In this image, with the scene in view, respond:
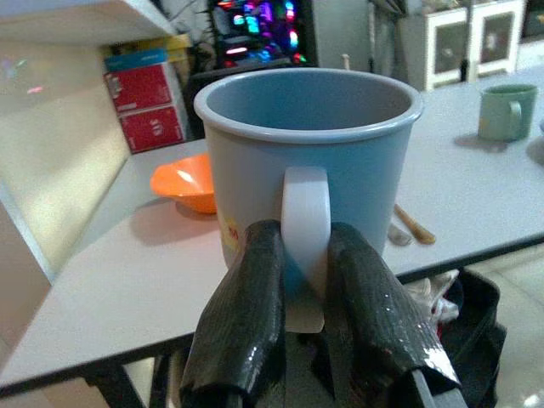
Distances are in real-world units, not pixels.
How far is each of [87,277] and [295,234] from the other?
0.398 meters

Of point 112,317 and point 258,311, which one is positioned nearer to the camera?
point 258,311

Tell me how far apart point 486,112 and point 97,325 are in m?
0.629

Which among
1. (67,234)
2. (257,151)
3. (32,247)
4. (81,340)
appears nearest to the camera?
(257,151)

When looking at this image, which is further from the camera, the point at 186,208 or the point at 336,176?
the point at 186,208

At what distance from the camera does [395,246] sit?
1.210ft

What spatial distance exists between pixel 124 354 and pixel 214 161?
249mm

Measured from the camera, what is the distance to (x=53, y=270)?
1.433ft

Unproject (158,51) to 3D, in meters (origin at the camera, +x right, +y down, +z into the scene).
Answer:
(-0.314, -0.406, 0.913)

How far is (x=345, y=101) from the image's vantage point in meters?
0.149

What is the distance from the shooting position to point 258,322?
0.061m

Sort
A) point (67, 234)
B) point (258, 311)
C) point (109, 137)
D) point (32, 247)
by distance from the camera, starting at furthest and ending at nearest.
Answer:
point (109, 137) → point (67, 234) → point (32, 247) → point (258, 311)

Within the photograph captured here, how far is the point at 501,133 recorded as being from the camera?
0.555 m

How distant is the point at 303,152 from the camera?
0.094 m

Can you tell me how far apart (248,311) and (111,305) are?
1.124 feet

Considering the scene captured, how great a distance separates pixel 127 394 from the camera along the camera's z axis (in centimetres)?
33.2

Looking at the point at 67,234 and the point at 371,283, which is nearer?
the point at 371,283

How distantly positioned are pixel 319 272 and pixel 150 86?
36.91 inches

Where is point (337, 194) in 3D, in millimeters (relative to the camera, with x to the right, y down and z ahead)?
(19, -3, 105)

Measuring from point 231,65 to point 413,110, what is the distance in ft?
4.779

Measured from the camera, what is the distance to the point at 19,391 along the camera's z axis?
0.275 meters

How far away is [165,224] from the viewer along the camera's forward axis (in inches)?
19.70

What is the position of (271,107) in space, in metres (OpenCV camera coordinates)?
(-0.002, -0.044, 0.158)
